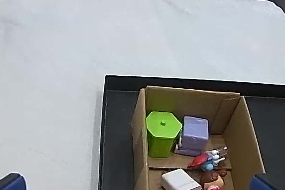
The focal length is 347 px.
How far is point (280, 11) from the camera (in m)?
0.832
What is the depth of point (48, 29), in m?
0.685
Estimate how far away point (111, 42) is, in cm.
67.0
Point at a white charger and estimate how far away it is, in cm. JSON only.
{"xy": [181, 185], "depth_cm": 42.0}
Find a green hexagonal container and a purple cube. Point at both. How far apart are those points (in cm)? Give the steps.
Green hexagonal container: pixel (163, 133), depth ≈ 45.0 cm
Purple cube: pixel (196, 133), depth ≈ 45.9 cm
Offset in the image plane ≈ 4.4 cm
Depth offset = 45.9 - 45.0 = 0.9 cm
Distance = √(offset in the image plane² + depth offset²) = √(4.4² + 0.9²) = 4.5 cm
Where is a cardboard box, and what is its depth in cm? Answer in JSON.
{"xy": [249, 138], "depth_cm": 42.4}
